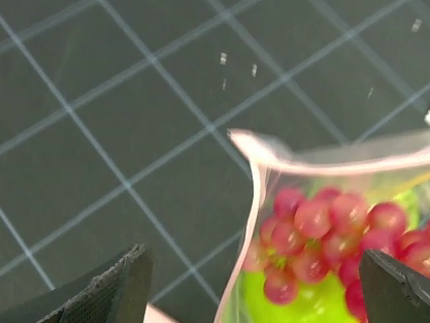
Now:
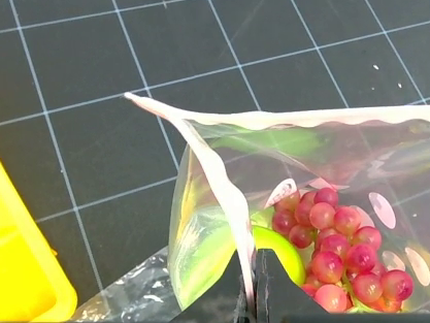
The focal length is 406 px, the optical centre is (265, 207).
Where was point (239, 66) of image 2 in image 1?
[69, 110]
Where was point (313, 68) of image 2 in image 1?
[153, 84]
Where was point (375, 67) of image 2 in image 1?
[223, 59]
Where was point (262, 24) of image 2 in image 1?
[85, 52]
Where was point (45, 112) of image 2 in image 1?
out of view
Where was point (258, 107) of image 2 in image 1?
[97, 148]
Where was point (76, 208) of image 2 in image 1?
out of view
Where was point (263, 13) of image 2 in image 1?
[84, 40]
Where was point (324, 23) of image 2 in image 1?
[155, 28]
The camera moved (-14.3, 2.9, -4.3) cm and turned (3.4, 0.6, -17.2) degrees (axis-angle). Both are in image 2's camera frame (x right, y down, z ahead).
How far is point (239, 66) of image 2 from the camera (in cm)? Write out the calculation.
Same point in image 1: (69, 110)
Lens distortion: small
Corrected for the turn = (69, 110) rotated by (-3.4, -0.6, 17.2) degrees = (101, 81)
Parallax in x = 101 - 239 = -138 px
Pixels from centre = 101 - 265 = -164 px
Depth = (focal length × move right - pixels from centre × move ahead) / parallax = (406 × (-14.3) - (-164) × (-4.3)) / (-138) = (-5805.8 - 705.2) / (-138) = -6511 / (-138) = 47.2 cm
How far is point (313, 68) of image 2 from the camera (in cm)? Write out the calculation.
Same point in image 1: (153, 84)
Lens distortion: small
Corrected for the turn = (153, 84) rotated by (-3.4, -0.6, 17.2) degrees = (188, 82)
Parallax in x = 188 - 313 = -125 px
Pixels from centre = 188 - 265 = -77 px
Depth = (focal length × move right - pixels from centre × move ahead) / parallax = (406 × (-14.3) - (-77) × (-4.3)) / (-125) = (-5805.8 - 331.1) / (-125) = -6136.9 / (-125) = 49.1 cm
